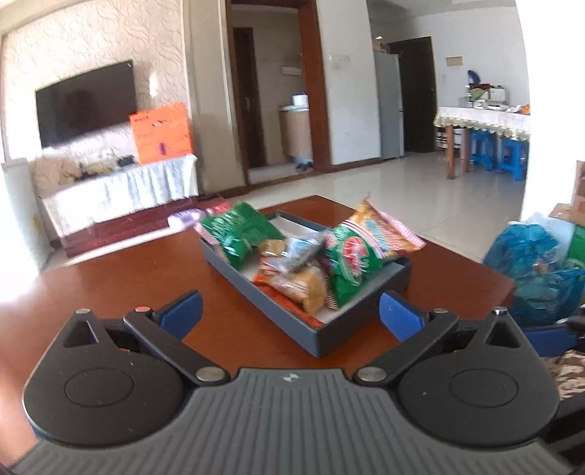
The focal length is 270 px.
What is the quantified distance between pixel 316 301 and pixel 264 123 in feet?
12.944

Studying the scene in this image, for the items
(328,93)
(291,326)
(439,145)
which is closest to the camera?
(291,326)

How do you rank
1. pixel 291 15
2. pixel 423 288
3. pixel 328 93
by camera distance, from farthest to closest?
1. pixel 291 15
2. pixel 328 93
3. pixel 423 288

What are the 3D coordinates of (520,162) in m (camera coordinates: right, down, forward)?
(2.941, -0.851, 2.520)

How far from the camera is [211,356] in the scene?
11.33 inches

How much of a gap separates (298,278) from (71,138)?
238.9 centimetres

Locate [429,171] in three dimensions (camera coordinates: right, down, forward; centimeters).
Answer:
(164.7, -67.6, 295.2)

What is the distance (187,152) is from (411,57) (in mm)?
4483

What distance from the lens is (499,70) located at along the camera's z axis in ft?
9.149

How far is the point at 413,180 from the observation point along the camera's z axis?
104.96 inches

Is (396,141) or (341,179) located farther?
(396,141)

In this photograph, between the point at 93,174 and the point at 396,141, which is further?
the point at 396,141

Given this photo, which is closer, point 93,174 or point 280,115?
point 93,174

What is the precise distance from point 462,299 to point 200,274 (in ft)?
1.386

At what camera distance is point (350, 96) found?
2966 millimetres

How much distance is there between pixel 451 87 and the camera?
368.3cm

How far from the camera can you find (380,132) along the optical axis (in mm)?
3434

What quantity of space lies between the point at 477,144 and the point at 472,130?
11.25 inches

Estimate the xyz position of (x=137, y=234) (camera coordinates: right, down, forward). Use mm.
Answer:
(-1193, 48, 1872)

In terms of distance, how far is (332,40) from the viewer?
2.597m

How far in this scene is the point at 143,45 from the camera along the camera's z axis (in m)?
1.733

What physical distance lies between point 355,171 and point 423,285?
2.894m

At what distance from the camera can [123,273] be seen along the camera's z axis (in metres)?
0.480
